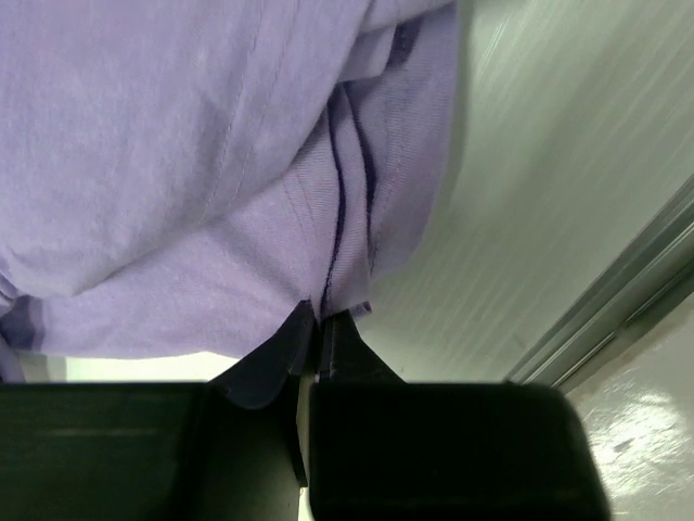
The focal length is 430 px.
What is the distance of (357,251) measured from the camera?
0.441 ft

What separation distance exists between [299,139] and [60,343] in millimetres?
155

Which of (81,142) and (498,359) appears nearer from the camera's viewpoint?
(81,142)

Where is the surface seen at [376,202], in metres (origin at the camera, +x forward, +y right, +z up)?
(0.130, 0.012, 0.019)

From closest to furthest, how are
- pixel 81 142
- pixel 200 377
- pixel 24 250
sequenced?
pixel 81 142
pixel 24 250
pixel 200 377

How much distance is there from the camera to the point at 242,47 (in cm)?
11.0

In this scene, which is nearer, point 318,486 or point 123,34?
point 318,486

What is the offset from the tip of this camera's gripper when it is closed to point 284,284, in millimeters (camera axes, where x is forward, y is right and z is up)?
(1, -14, 10)

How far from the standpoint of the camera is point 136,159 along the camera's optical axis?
0.428 ft

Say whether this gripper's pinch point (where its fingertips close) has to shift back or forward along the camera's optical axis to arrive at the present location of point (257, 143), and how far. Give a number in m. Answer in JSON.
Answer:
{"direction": "back", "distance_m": 0.028}

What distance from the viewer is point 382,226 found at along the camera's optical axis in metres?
0.133

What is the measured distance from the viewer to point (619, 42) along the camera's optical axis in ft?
0.330

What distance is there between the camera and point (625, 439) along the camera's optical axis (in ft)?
0.541

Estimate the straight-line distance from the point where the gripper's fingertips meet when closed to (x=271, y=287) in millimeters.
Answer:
21

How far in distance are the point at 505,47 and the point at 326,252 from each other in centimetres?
7.5

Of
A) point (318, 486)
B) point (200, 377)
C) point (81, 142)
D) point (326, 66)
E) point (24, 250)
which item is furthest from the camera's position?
point (200, 377)

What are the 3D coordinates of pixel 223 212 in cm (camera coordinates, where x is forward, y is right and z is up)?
(14.0, -3.8, 1.7)

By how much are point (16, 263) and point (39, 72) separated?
0.074 meters

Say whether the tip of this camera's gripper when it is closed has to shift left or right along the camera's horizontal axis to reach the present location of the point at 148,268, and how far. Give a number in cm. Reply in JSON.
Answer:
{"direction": "left", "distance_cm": 6.7}

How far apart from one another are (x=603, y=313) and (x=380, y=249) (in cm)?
7.8

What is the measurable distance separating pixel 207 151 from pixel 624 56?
0.364ft

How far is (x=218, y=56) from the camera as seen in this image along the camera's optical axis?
4.40 inches

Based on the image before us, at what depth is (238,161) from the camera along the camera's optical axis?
0.126 m

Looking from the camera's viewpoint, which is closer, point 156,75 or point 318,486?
point 318,486

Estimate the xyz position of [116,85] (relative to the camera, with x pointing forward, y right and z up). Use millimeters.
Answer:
(122, -64, 52)

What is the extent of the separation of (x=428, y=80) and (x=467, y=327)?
8.6cm

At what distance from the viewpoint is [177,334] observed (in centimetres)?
17.6
